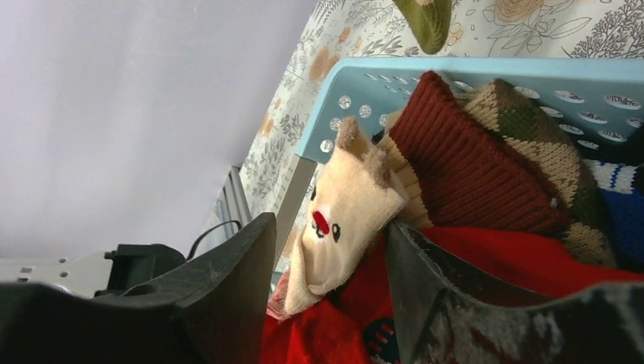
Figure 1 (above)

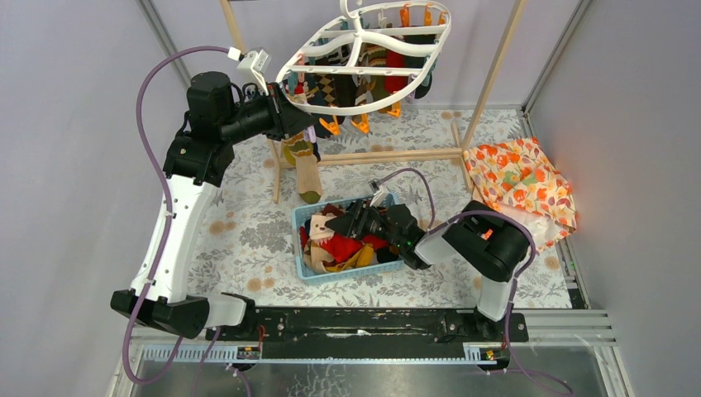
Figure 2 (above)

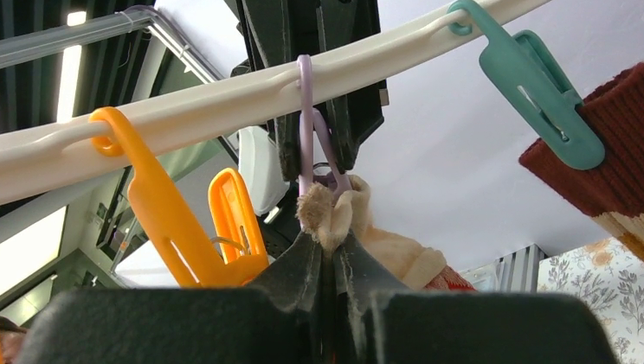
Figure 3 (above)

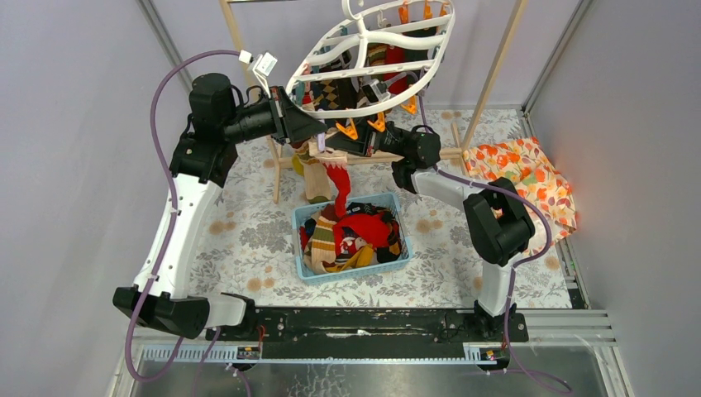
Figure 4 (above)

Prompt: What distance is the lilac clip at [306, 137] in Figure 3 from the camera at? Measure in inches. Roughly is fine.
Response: 5

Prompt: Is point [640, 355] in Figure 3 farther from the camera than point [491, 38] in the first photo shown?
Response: yes

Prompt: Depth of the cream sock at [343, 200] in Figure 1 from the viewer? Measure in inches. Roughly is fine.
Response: 6

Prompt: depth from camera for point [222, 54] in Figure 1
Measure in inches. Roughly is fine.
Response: 23

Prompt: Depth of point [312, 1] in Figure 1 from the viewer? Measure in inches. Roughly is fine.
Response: 23

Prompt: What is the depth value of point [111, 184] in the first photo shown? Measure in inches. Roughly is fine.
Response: 25

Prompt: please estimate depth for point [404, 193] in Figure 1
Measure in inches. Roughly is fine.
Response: 6

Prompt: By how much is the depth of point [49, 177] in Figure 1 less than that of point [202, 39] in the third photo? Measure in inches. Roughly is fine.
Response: 9

